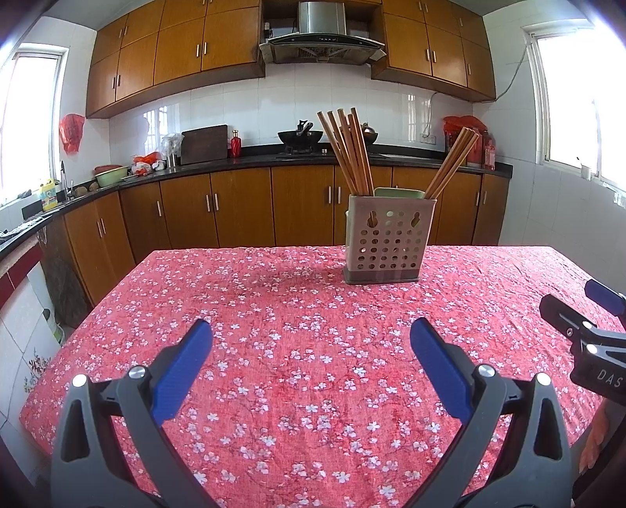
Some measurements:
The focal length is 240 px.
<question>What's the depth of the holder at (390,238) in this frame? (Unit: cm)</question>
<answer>Around 34.4 cm.</answer>
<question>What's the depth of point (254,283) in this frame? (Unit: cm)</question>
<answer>Around 38.0 cm.</answer>
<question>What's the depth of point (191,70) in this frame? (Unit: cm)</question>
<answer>Around 114.2 cm.</answer>
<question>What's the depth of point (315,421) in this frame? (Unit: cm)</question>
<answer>Around 17.3 cm.</answer>
